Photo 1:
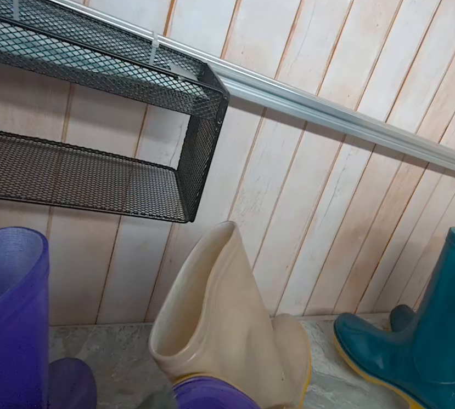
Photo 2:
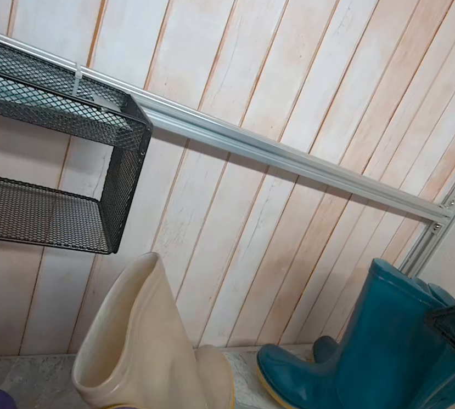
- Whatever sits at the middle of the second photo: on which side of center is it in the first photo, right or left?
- Right.
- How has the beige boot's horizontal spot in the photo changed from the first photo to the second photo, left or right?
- Left.
